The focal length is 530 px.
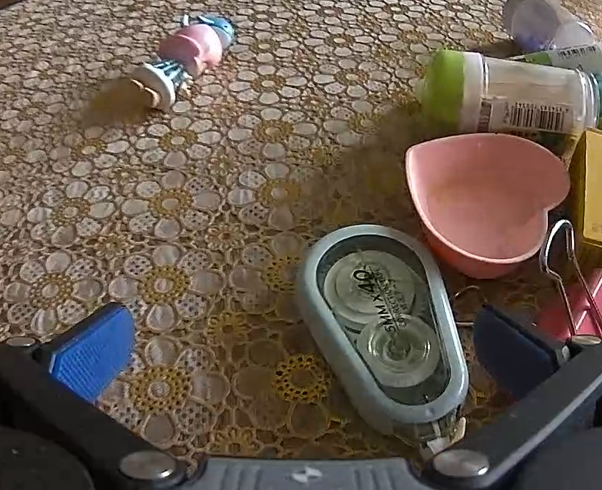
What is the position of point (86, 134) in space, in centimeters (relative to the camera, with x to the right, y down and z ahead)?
(-11.3, -5.5, 26.1)

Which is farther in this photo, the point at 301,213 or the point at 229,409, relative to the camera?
the point at 301,213

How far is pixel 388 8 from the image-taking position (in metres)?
0.350

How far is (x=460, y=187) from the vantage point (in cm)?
21.1

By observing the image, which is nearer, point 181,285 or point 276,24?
point 181,285

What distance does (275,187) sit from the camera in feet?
0.760

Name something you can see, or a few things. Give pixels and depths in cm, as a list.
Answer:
- pale blue correction tape dispenser [383, 318]: 16.9 cm
- patterned table [26, 204]: 22.8 cm
- pink binder clip [590, 311]: 15.3 cm
- doll [186, 54]: 27.0 cm
- pink heart bowl [486, 204]: 20.8 cm

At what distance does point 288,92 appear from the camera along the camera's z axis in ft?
0.916

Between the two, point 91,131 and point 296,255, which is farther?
point 91,131

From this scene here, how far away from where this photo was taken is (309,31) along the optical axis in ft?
1.070

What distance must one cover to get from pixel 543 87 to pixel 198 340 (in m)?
0.177

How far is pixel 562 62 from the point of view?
9.75 inches

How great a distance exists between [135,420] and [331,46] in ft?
0.808

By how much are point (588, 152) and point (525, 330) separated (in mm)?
122

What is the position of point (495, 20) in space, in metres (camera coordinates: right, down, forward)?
(0.140, -0.156, 0.339)

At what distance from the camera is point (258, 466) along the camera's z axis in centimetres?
6.5

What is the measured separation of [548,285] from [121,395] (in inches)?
6.24

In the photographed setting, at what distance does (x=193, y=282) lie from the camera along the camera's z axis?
199 mm
